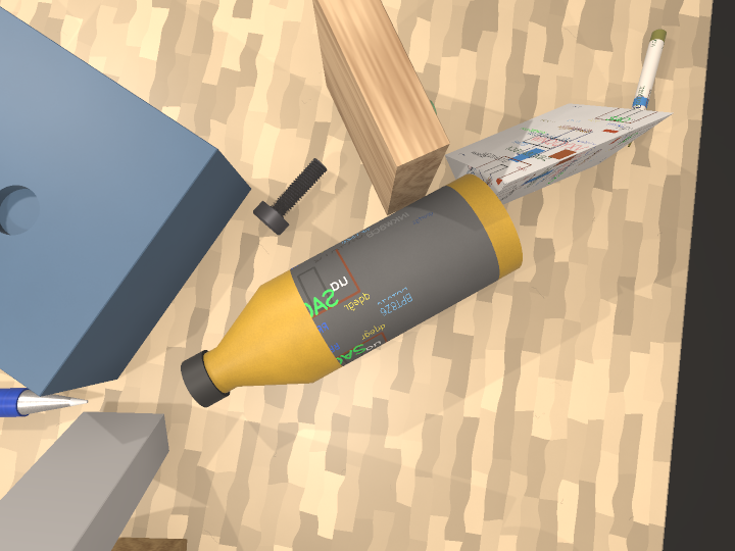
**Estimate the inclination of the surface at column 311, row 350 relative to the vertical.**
61 deg

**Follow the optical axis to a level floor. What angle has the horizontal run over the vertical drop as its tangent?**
6 deg

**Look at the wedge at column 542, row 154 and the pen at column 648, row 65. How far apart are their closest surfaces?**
2.1 centimetres

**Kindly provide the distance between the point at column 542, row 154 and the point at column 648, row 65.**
13.7 centimetres

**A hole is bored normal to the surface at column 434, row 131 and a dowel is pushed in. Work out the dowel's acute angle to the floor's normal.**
0 deg

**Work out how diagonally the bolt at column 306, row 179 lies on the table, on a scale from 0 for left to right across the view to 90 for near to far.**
49 deg

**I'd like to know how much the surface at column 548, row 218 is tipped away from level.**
0 deg

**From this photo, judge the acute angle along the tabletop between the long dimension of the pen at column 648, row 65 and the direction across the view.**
72 deg

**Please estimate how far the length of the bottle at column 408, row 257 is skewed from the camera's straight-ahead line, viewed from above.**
58 deg

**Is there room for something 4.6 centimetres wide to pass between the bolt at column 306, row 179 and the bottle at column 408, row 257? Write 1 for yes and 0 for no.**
0

